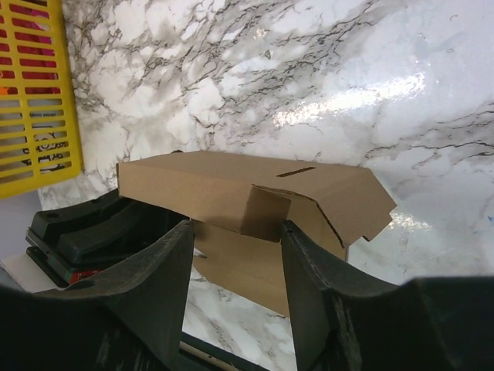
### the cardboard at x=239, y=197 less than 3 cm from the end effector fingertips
Yes

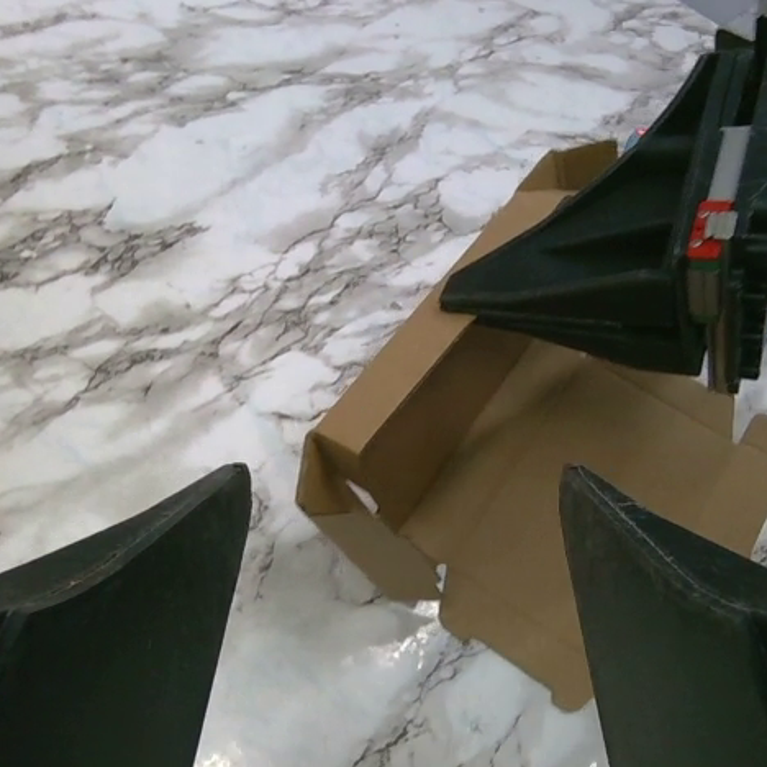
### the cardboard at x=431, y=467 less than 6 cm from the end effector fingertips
No

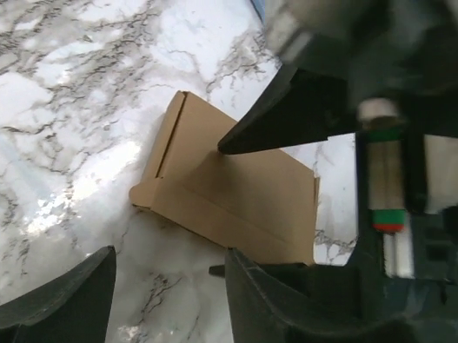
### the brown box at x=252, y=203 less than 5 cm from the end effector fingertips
No

